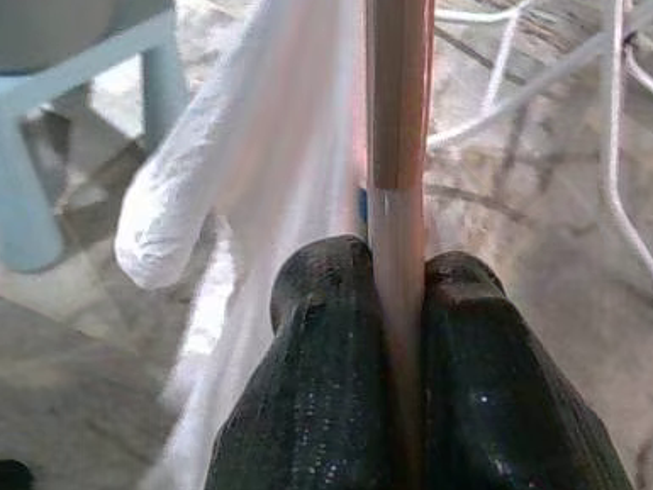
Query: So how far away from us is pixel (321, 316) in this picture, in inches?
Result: 2.8 in
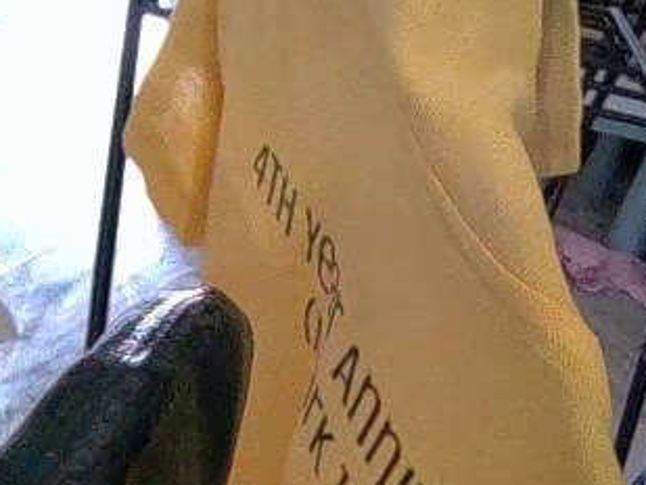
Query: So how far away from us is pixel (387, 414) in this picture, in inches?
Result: 8.5 in
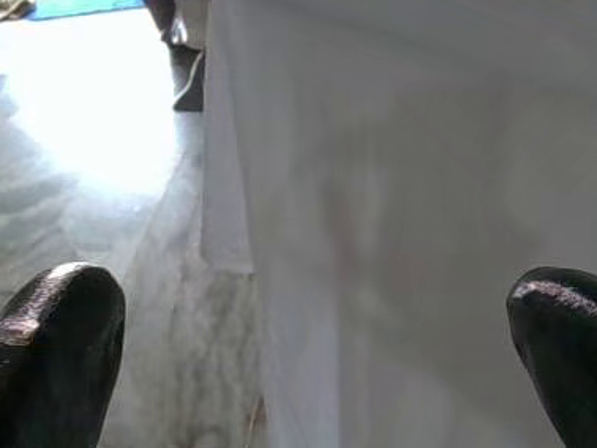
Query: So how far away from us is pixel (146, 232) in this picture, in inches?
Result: 51.8 in
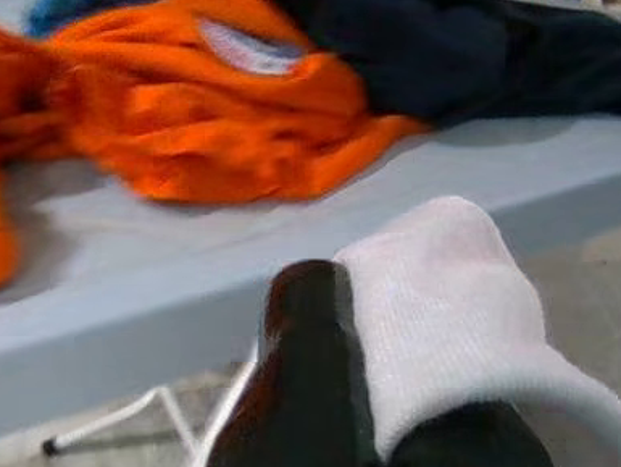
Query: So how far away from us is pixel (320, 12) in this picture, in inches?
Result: 14.8 in
